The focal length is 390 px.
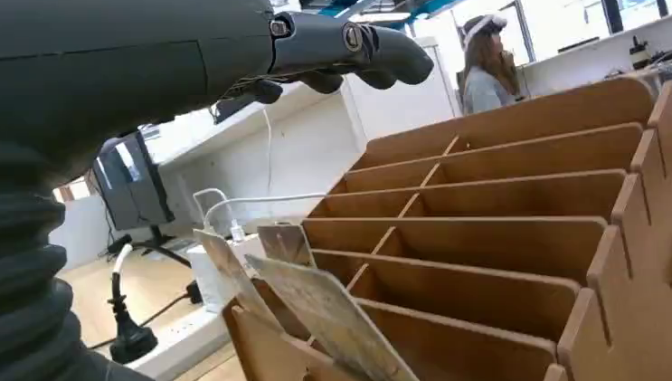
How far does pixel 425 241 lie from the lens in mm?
189

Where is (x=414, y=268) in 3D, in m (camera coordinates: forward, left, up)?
(0.166, -0.033, -0.033)

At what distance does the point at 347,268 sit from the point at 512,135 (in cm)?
11.5

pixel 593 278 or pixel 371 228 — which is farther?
pixel 371 228

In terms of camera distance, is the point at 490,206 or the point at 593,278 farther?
the point at 490,206

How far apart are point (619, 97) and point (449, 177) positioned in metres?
0.085

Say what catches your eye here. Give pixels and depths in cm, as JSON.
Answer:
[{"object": "wooden rack", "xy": [521, 237], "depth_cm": 14.8}]

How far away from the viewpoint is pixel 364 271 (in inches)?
7.52

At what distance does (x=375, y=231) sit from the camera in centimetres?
21.8

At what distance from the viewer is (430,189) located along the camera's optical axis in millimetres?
205

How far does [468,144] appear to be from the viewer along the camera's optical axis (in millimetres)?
233

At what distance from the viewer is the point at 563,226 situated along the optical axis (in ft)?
0.439

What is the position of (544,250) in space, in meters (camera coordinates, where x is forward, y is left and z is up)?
(0.143, -0.077, -0.022)

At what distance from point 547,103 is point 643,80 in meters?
0.039

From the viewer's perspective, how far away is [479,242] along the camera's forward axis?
164 mm

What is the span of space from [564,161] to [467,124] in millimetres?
71

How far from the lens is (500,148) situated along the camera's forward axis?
0.623 ft

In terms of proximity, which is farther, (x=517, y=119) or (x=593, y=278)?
(x=517, y=119)
